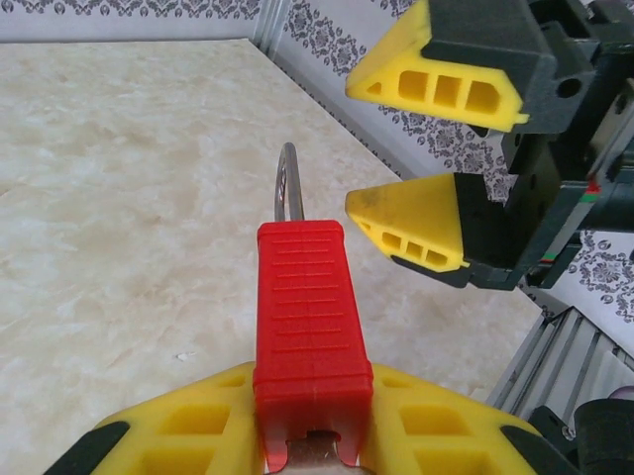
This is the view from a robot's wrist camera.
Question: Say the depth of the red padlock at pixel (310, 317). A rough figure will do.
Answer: 76 mm

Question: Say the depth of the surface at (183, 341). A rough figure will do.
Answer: 336 mm

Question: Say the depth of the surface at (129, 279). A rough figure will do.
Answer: 354 mm

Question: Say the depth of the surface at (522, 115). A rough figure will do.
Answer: 118 mm

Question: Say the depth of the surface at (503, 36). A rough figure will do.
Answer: 113 mm

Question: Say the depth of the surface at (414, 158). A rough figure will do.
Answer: 667 mm

